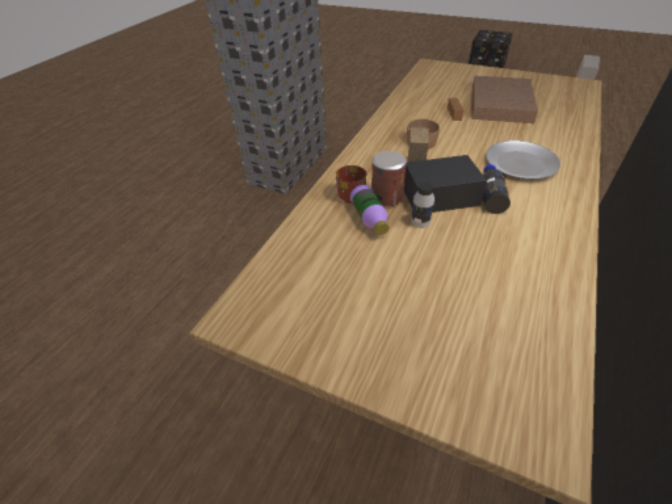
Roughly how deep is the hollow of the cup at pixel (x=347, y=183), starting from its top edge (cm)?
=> 5.8 centimeters
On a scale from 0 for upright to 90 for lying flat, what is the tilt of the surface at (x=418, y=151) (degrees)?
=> 0°
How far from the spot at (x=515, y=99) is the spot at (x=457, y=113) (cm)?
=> 18.7 centimeters
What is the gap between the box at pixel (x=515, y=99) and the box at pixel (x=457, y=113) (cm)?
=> 3.1 centimeters
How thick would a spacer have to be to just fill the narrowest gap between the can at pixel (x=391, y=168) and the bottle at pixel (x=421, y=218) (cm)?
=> 5.2 centimeters
